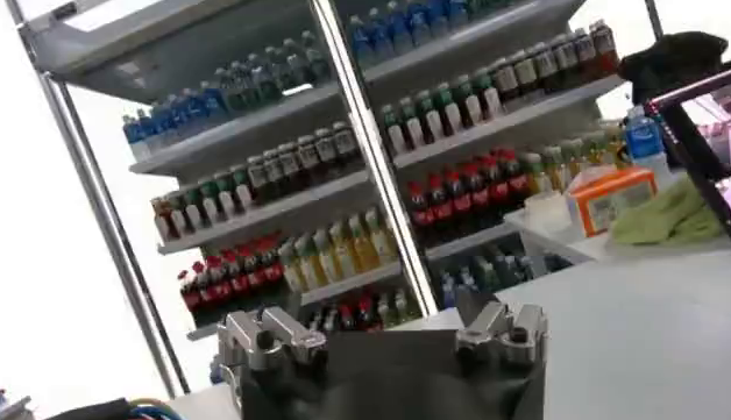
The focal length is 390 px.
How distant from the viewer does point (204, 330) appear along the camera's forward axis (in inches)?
58.36

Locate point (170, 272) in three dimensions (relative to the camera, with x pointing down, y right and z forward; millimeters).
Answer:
(359, -1114, 2200)

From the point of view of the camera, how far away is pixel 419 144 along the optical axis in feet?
4.68

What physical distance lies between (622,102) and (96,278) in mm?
2874

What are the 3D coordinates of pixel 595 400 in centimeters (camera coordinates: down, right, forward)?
(17.7, 21.4, 35.0)

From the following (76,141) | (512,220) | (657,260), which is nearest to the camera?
(657,260)

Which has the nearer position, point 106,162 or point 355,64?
point 355,64

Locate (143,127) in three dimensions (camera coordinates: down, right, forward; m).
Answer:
(-0.330, -0.888, 1.550)

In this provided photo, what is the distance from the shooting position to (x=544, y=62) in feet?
4.46

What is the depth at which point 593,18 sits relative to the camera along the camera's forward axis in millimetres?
1697

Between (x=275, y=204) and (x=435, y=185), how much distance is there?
60.4 cm

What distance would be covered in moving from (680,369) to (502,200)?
106.2cm

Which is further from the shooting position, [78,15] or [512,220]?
[78,15]

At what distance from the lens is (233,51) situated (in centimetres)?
160.0

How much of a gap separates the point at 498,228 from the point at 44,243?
2540 millimetres

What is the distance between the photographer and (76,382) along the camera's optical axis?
91.39 inches

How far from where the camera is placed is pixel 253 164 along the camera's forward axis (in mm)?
1495

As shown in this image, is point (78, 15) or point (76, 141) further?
point (76, 141)

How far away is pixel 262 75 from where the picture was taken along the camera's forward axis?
149.1 centimetres

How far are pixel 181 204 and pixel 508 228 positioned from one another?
1.25 metres

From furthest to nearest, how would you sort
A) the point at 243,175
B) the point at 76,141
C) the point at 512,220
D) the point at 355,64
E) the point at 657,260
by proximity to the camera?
the point at 76,141, the point at 243,175, the point at 355,64, the point at 512,220, the point at 657,260

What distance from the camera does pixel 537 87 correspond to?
55.00 inches

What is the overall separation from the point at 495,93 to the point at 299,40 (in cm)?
77.2
